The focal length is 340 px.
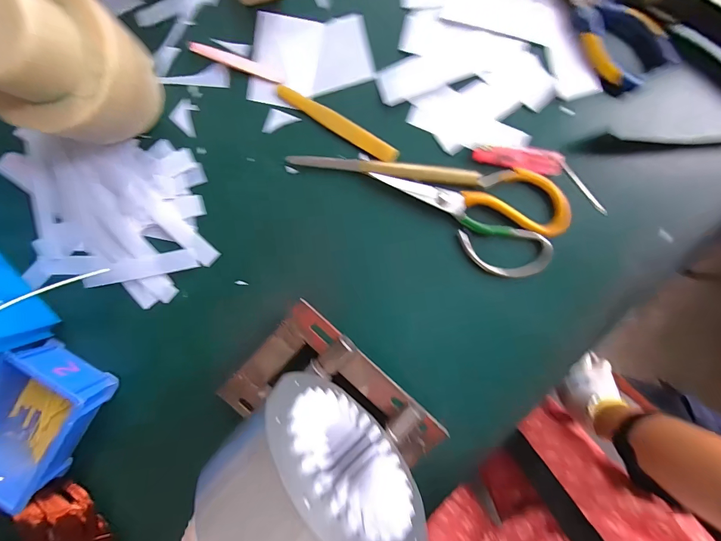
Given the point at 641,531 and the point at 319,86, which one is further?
the point at 641,531

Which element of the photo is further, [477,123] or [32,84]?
[477,123]

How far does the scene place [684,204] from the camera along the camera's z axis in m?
0.331

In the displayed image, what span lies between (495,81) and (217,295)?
1.149ft

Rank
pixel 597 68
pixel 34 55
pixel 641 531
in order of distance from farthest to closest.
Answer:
1. pixel 641 531
2. pixel 597 68
3. pixel 34 55

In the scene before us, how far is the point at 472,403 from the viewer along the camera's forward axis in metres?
0.413

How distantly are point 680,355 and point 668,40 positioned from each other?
4.811 feet

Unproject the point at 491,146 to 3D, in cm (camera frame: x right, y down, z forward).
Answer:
(12.5, -11.8, 32.5)

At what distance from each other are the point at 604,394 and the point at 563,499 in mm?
196

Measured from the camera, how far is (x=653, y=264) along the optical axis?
13.27 inches

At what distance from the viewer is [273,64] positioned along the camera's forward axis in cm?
32.9

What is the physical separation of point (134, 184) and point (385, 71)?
0.903 ft

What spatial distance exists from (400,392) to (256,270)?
0.630 feet

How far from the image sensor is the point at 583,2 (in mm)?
301

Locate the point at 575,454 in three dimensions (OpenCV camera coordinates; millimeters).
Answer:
(290, 248, 459)

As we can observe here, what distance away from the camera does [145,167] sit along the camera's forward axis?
1.135ft

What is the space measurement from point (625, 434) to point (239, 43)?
596 mm

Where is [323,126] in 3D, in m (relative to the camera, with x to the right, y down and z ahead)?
(-0.036, -0.141, 0.332)

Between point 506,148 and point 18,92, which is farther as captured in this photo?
point 506,148

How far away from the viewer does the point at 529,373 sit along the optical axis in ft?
1.320

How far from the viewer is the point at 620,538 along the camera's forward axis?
35.9 cm

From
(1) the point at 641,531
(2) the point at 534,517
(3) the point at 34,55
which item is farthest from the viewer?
(2) the point at 534,517

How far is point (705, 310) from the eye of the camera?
123.1 cm
